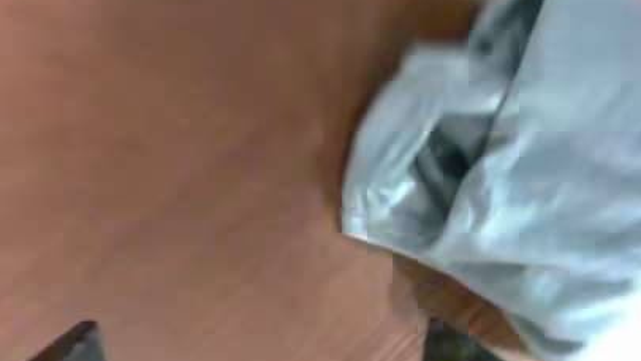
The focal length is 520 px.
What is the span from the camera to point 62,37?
0.19 meters

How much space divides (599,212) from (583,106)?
4.6 centimetres

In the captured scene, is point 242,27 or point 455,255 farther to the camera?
point 455,255

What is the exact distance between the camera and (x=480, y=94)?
215mm

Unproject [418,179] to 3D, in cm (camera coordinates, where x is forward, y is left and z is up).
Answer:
(23.5, -4.3, 0.1)

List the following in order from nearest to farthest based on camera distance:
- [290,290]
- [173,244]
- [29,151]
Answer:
[29,151], [173,244], [290,290]

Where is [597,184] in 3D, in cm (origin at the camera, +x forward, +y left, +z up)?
(22.7, -11.5, -0.1)

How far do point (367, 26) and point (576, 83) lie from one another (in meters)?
0.09

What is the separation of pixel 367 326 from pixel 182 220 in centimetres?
10.0

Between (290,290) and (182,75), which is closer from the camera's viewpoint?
(182,75)

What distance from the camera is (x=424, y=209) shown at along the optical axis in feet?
0.78

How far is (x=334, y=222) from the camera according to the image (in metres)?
0.23

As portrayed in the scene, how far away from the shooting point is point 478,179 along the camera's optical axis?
0.22m

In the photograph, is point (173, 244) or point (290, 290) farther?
point (290, 290)

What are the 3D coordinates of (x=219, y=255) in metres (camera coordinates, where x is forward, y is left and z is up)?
(0.217, 0.044, -0.032)

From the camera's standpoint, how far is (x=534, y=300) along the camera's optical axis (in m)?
0.23

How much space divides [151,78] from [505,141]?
0.15m

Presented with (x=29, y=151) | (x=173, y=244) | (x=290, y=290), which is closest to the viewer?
(x=29, y=151)

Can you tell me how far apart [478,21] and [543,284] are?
0.406 feet

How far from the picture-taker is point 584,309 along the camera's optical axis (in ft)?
0.78

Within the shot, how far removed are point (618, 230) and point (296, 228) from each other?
0.14m

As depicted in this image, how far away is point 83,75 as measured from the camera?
191mm

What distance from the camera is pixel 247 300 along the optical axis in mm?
223
